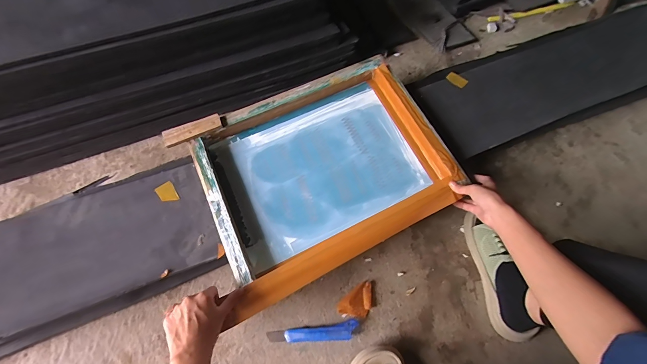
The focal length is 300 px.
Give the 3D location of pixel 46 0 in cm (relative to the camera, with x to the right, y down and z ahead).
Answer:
(-48.0, -31.4, 51.8)

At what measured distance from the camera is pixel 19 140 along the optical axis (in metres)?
0.575

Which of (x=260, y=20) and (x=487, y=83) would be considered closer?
(x=260, y=20)

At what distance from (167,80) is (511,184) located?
0.752m

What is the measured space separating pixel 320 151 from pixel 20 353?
2.114 ft

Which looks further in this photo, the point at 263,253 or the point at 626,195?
the point at 626,195

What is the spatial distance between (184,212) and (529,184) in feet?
2.388

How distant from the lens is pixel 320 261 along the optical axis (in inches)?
19.76

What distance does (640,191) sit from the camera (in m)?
0.670

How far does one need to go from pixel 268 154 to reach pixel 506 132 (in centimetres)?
50.7

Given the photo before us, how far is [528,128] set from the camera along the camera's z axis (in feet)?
2.062

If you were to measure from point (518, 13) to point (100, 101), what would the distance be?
1.070 metres

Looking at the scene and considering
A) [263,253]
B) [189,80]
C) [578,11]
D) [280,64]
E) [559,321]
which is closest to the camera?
[559,321]

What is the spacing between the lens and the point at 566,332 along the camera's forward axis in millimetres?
324

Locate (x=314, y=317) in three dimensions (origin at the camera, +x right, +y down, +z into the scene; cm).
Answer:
(-1.7, 25.2, 55.5)

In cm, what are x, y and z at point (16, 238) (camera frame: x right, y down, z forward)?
(-53.4, 9.8, 51.9)

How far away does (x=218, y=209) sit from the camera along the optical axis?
1.731 feet

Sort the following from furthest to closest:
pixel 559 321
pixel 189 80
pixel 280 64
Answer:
pixel 280 64
pixel 189 80
pixel 559 321

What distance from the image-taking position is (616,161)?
689mm

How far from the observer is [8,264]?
500 mm

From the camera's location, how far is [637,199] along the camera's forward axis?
660mm

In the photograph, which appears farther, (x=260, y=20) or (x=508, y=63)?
(x=508, y=63)

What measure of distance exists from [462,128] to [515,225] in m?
0.282
